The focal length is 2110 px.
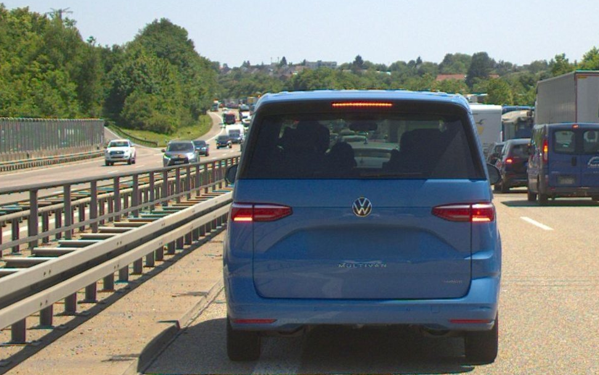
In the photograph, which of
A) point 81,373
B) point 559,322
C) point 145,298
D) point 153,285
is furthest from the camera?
point 153,285

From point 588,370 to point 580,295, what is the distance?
22.5 feet

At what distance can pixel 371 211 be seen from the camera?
45.2 ft

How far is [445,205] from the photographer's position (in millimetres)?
13738

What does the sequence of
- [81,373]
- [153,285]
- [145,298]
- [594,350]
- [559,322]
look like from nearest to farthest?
1. [81,373]
2. [594,350]
3. [559,322]
4. [145,298]
5. [153,285]

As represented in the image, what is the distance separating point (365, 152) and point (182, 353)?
230cm

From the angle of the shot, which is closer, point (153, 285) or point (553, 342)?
point (553, 342)

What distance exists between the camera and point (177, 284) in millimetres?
21460

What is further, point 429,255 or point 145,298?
point 145,298

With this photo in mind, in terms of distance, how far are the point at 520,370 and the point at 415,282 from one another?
108 centimetres

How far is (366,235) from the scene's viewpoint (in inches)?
543

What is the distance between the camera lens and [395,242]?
13.8 m

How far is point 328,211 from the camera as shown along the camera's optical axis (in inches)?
542

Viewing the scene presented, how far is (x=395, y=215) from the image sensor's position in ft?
44.6

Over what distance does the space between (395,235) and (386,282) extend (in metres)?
0.31

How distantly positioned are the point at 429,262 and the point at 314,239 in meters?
0.77

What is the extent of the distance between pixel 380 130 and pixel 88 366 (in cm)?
245

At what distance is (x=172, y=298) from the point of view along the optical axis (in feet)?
64.4

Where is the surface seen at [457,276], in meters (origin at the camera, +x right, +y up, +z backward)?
(1.03, -0.57, -13.76)

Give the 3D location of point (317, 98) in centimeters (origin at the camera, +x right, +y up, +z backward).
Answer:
(12, 59, -1399)

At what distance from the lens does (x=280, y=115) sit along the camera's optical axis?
45.6ft

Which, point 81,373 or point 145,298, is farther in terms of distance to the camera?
point 145,298

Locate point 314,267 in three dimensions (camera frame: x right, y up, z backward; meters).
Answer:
(0.10, -0.52, -13.79)
